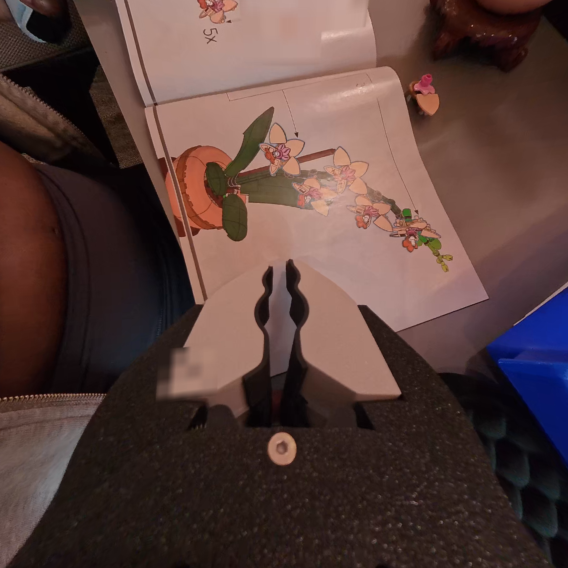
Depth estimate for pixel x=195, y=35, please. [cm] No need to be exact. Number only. 18
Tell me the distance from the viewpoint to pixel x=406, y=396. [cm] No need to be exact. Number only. 6
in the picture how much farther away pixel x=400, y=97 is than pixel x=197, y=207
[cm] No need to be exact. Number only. 3
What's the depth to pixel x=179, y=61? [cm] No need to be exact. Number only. 17
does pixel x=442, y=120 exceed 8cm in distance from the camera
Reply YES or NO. YES
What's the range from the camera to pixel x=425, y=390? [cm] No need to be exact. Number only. 6
